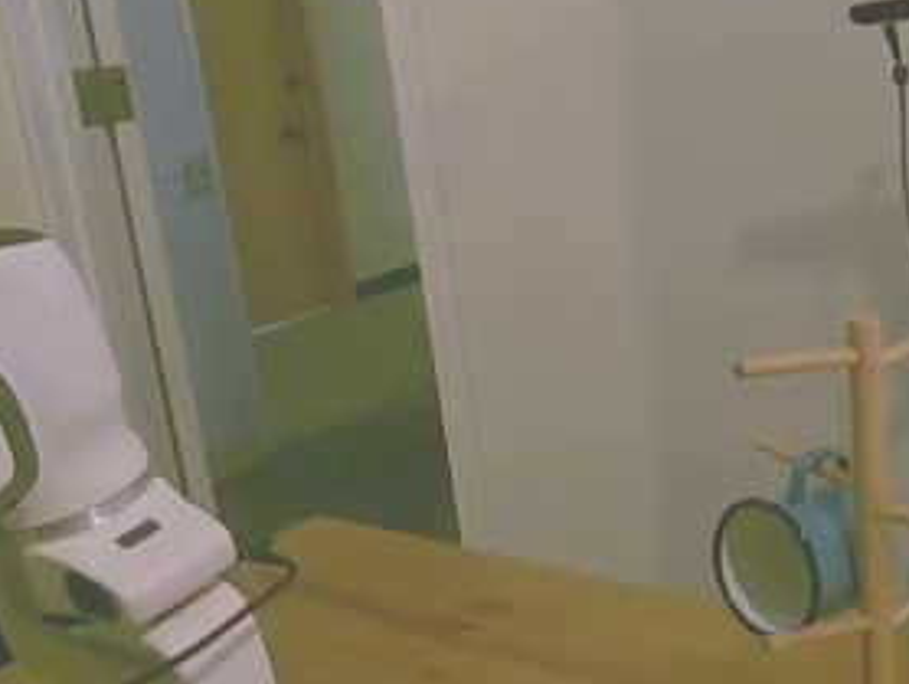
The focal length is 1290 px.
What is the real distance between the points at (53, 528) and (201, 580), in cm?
7.2
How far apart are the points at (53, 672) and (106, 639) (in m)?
0.076
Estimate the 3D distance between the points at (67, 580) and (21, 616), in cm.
12.6
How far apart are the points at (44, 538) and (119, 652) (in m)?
0.077
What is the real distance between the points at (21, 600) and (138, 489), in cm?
7.6
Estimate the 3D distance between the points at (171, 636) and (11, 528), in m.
0.094
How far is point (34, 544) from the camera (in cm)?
59.6
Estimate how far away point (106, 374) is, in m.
0.602
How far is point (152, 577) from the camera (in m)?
0.579
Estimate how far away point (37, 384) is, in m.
0.574
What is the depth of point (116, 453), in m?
0.610
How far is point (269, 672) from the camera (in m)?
0.613
